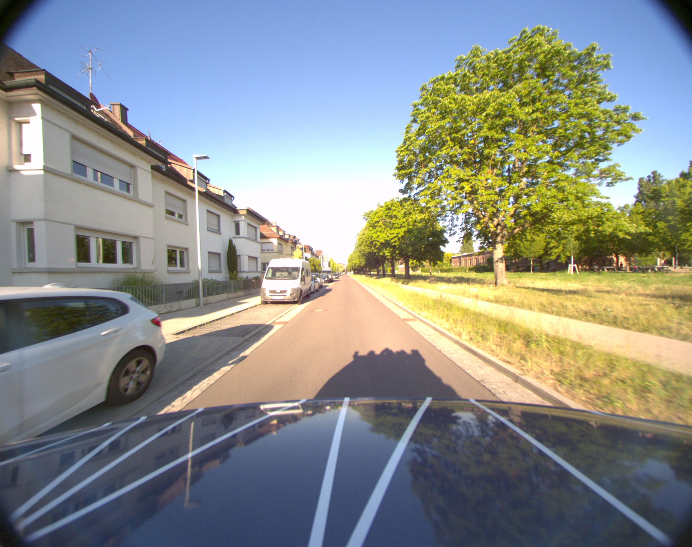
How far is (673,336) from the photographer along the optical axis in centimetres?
511

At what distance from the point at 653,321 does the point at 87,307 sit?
442 inches

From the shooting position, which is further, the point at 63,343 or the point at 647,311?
the point at 647,311

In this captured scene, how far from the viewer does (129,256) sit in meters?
10.6

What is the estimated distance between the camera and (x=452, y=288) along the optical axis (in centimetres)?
1800

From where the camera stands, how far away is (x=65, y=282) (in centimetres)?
786

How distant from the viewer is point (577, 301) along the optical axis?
30.4ft

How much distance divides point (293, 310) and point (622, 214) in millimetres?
51733

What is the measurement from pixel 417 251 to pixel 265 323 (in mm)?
17485

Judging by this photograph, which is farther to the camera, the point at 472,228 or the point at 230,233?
the point at 230,233

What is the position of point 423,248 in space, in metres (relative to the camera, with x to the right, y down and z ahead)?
(6.77, -2.50, 21.76)

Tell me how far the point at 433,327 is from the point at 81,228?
40.1 feet

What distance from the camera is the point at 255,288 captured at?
836 inches

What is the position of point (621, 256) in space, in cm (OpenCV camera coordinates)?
(4505, -327, 3990)

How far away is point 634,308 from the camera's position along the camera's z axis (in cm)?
778

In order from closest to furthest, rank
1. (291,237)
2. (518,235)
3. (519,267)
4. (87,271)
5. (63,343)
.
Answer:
(63,343) < (87,271) < (518,235) < (291,237) < (519,267)

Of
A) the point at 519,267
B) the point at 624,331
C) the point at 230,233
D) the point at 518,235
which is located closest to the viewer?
the point at 624,331

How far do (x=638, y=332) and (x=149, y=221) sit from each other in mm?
17198

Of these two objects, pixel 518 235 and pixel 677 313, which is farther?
pixel 518 235

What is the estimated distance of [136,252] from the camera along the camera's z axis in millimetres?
10532

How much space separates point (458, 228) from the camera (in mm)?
16146

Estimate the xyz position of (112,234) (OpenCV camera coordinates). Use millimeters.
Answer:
(-9108, -1620, 9417)

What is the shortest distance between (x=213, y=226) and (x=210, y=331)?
1407cm
